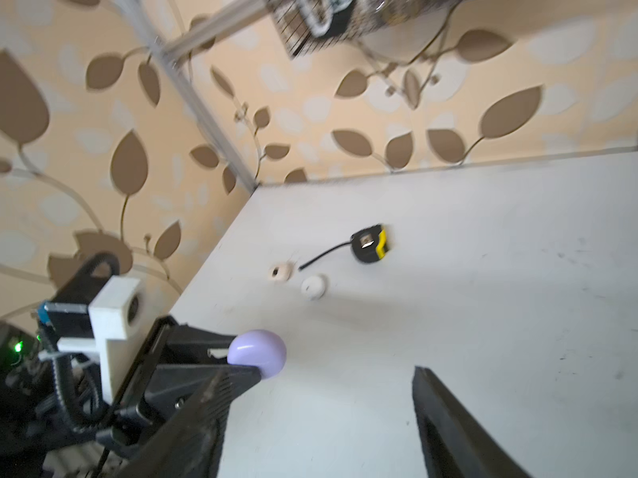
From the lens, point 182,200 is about 78.6 cm away.
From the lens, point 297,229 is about 69.1 cm away.
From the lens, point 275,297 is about 57.3 cm away.
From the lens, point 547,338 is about 33.5 cm away.
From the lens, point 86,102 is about 59.7 cm away.
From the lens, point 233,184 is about 93.0 cm away.
